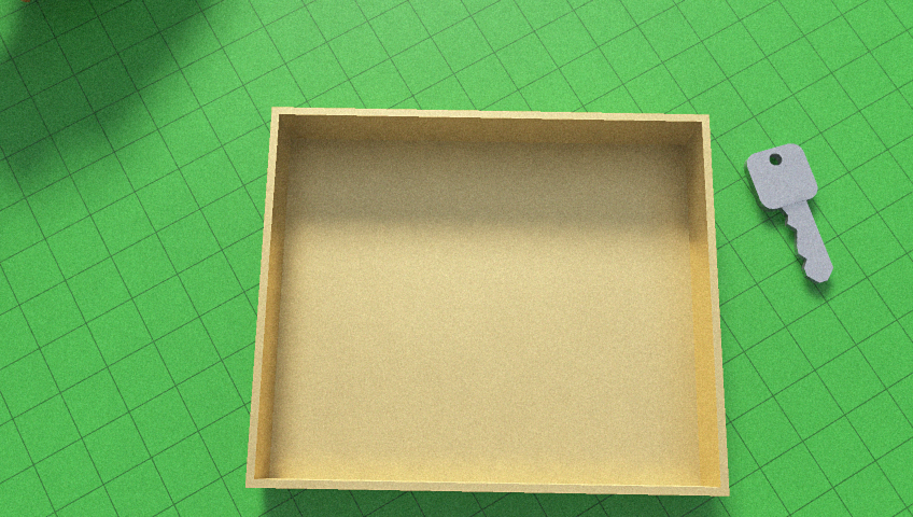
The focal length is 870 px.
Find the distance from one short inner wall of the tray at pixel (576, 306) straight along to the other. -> about 122 mm
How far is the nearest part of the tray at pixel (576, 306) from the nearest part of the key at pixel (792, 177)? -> about 16 mm
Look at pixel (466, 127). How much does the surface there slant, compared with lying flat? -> about 90°
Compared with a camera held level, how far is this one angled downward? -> about 77°
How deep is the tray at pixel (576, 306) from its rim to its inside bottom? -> about 19 mm
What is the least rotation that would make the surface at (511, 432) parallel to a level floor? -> about 0°
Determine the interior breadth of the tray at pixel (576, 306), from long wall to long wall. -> about 102 mm
